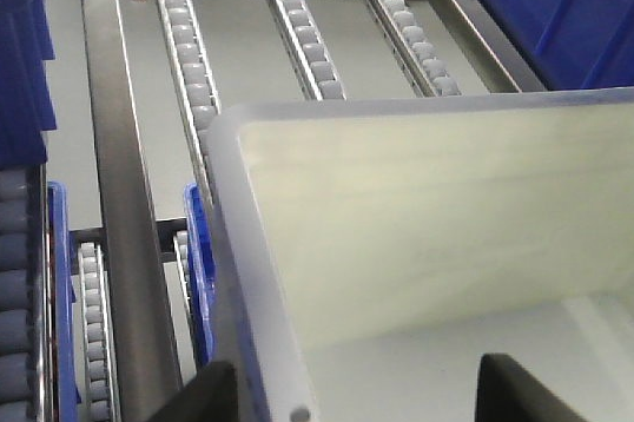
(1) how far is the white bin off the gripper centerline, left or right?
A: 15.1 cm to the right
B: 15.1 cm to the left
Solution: A: 15.1 cm to the right
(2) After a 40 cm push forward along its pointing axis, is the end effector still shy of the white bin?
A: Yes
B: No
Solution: B: No
